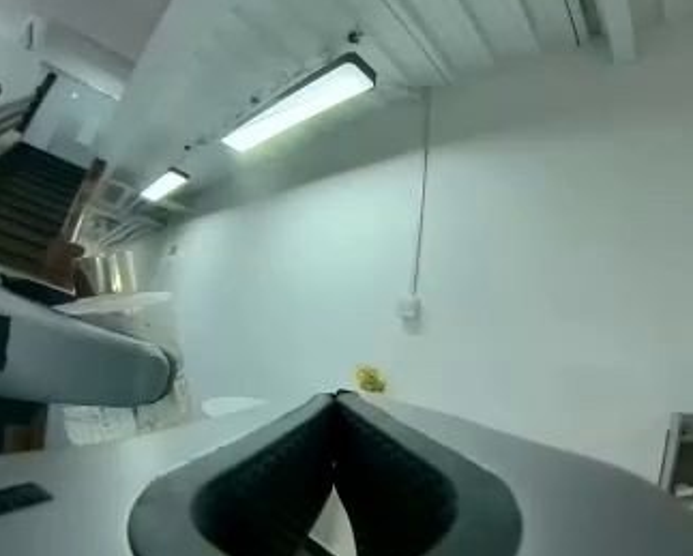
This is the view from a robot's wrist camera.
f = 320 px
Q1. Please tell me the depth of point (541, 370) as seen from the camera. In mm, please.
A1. 1050 millimetres

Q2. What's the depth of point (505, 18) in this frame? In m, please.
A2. 1.126 metres

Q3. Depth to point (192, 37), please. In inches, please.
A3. 47.0 inches

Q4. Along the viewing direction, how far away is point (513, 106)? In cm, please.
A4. 130.0 centimetres

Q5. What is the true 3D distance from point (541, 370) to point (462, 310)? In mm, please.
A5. 383 millimetres

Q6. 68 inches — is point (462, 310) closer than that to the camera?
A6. yep

